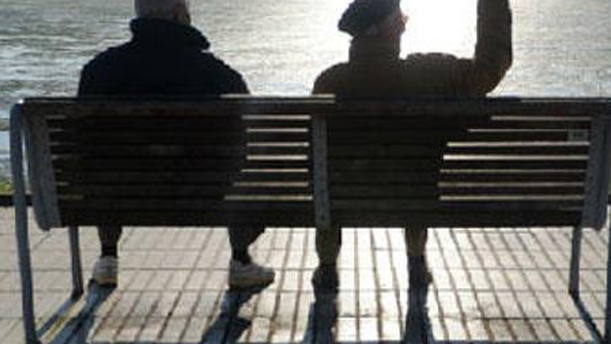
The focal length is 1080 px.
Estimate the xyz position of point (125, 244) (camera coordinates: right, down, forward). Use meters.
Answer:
(-0.93, 0.37, 5.64)

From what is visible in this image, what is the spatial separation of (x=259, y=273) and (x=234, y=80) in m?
0.91

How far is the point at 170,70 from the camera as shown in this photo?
4.45m

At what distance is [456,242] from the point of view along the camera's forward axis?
5.59m

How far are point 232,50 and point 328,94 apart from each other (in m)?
34.5

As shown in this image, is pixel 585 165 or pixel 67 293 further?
pixel 67 293

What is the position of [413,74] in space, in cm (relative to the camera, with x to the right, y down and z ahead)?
(44, -40, 440)

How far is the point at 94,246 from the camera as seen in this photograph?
224 inches

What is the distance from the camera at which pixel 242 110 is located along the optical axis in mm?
3854

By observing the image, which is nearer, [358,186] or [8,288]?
[358,186]

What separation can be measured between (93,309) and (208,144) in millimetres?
1118

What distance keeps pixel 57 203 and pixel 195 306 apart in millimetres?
819

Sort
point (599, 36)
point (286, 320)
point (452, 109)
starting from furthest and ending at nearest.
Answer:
point (599, 36) → point (286, 320) → point (452, 109)

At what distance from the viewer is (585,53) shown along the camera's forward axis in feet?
119

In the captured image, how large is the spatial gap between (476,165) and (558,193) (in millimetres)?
331

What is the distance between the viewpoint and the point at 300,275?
5.07m

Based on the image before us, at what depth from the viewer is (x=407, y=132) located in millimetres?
3912

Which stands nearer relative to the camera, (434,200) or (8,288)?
(434,200)

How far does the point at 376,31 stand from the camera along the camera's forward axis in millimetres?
4330

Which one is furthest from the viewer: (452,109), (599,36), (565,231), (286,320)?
(599,36)

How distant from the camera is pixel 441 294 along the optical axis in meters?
4.77

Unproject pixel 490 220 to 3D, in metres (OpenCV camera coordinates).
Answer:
(0.70, 0.18, 4.02)

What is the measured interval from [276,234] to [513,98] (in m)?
2.25
